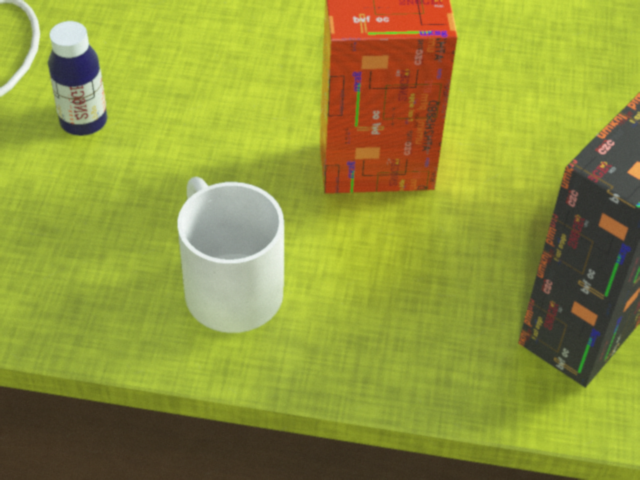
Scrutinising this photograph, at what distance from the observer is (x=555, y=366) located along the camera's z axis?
0.93 metres

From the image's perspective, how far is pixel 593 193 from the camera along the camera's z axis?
2.577 ft

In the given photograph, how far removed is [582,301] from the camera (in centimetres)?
86.0

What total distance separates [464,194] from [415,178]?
0.153ft

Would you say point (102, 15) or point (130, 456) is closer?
point (102, 15)

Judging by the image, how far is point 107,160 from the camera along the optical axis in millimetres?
1057

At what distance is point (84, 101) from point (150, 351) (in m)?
0.24

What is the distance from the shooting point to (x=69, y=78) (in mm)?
1021

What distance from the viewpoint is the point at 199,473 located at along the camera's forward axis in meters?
1.67

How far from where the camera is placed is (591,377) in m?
0.92

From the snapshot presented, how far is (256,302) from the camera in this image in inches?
36.36

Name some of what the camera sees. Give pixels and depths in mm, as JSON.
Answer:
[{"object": "box", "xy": [384, 93], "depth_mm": 950}]

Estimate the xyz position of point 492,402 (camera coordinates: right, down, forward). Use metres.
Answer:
(0.129, 0.122, 0.912)

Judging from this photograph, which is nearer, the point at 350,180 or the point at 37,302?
the point at 37,302

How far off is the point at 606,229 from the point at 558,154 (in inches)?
11.28

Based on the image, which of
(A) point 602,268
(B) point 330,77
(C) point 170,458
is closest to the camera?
(A) point 602,268

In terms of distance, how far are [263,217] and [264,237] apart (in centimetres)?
2.4

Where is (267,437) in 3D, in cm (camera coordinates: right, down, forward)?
(-7.4, 27.7, 170.6)
